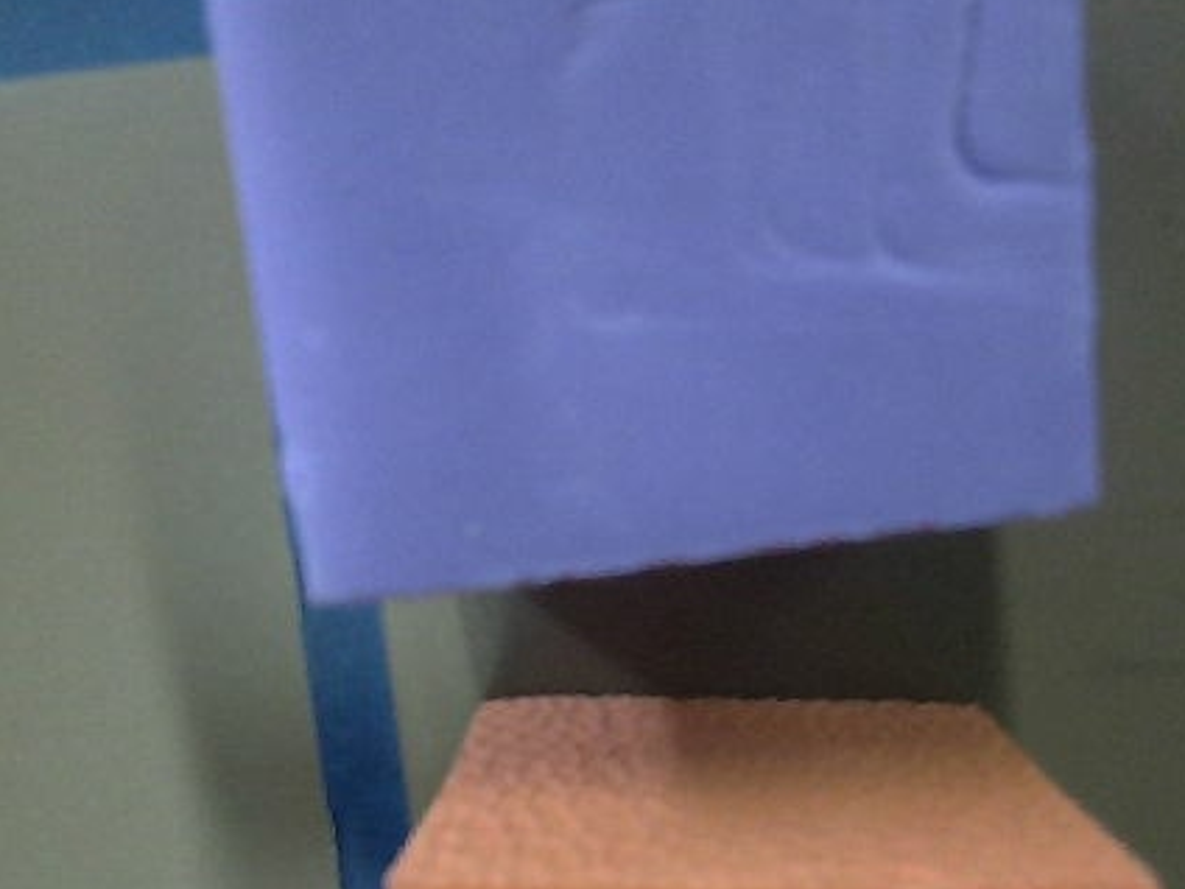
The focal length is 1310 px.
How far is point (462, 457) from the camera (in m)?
0.10
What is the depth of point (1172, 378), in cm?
15.2
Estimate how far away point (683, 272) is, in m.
0.09
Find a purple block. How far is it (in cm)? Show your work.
Pixel: (649, 269)
Endpoints: (258, 290), (1089, 238)
Size in the image = sqrt((1089 - 258)**2 + (290 - 238)**2) = 833 px
Actual size ~ 5.9 cm
Distance from the camera = focal length * actual size / size in the image = 1310 * 5.9 / 833 = 9.3 cm
